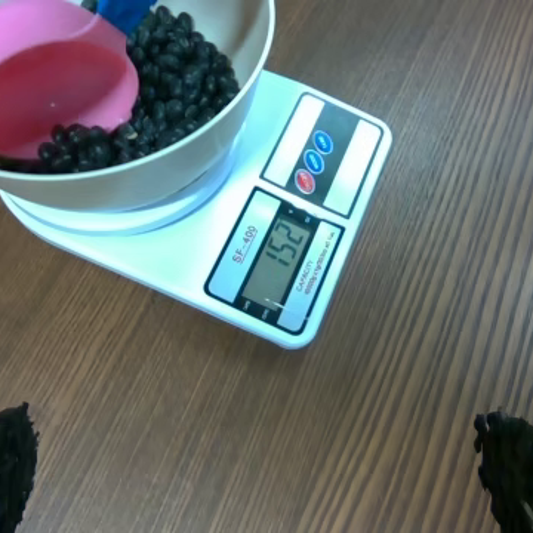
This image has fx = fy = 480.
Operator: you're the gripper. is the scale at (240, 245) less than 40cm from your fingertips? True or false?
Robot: True.
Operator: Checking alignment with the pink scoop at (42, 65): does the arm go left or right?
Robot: Left.
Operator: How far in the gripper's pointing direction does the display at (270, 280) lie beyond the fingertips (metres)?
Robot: About 0.154m.
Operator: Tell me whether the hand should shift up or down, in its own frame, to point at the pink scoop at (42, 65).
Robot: Up.
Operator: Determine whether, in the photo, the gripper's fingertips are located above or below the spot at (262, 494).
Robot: Above.
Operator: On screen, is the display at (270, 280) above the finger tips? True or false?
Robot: True.
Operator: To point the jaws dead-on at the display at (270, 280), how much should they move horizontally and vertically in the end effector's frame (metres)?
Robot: Right 0.001m, down 0.046m.
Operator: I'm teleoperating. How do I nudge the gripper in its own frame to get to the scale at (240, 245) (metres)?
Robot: Left 0.015m, down 0.030m, forward 0.165m.
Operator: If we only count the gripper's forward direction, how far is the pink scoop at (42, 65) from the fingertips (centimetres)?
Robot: About 15.3cm.
